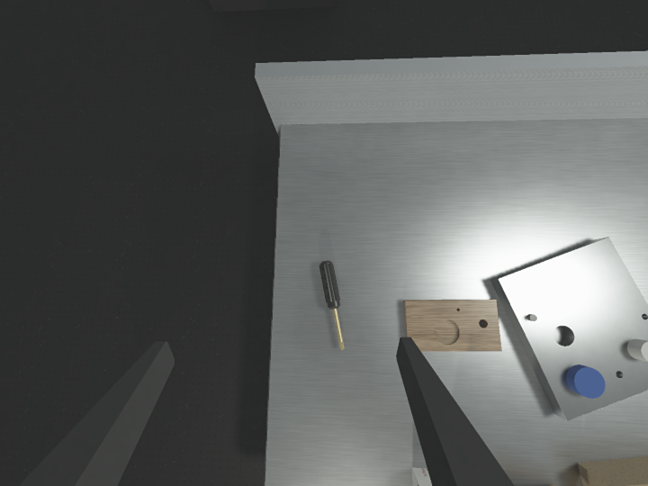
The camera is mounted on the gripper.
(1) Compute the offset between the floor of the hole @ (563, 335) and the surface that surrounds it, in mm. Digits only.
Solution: 14
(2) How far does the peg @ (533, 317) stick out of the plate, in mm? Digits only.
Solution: 7
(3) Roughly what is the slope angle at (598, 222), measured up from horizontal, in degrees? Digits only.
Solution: 0
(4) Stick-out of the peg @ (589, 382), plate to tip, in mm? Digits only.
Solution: 12
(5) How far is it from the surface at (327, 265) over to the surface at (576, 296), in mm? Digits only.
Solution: 330
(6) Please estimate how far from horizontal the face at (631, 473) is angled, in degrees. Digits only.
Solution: 90
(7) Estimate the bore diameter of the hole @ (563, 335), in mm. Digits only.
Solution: 26
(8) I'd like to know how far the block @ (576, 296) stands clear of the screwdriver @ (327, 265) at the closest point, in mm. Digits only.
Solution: 214
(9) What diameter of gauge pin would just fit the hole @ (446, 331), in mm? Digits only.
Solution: 34
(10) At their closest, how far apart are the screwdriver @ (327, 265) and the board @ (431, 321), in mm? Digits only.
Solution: 85
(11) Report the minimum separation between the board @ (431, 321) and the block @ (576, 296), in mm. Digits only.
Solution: 9
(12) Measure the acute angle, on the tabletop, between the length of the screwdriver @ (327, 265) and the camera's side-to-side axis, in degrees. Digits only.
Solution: 79
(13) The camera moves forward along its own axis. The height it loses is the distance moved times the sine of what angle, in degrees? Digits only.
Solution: 80
